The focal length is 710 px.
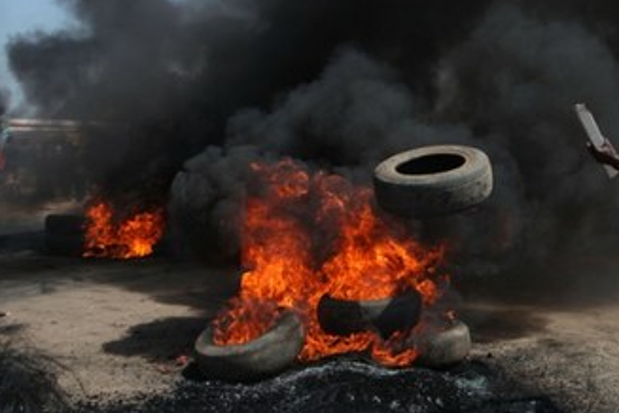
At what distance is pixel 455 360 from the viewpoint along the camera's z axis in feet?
20.8

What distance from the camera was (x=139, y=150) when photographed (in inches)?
694

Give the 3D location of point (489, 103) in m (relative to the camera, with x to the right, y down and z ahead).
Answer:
(3.25, -1.86, 12.71)

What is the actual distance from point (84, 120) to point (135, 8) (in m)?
3.62

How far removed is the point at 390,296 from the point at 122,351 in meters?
2.81

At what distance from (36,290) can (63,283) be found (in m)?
0.64

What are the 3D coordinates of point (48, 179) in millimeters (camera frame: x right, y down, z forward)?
(-8468, -870, 24491)

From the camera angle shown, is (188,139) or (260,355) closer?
(260,355)

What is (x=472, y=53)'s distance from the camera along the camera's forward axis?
518 inches

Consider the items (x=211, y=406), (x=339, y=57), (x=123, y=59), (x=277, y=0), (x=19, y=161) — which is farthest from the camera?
(x=19, y=161)

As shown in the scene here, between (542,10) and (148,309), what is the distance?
9528 mm

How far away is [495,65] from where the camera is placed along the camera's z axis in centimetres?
1262

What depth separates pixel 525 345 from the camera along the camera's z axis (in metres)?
7.06

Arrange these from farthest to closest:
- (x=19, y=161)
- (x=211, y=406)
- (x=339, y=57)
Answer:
(x=19, y=161) > (x=339, y=57) > (x=211, y=406)

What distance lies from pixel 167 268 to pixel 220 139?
4252 millimetres

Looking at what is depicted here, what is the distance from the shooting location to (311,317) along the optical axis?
7222mm

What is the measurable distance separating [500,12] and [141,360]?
919 cm

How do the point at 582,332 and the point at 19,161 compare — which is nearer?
the point at 582,332

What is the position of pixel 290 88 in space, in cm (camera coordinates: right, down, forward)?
(-38, -257, 1581)

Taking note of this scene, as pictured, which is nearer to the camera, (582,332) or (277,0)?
(582,332)

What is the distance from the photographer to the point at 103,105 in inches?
819

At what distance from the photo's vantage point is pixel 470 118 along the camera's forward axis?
1327 centimetres

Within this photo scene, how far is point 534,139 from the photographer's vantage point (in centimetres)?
1185
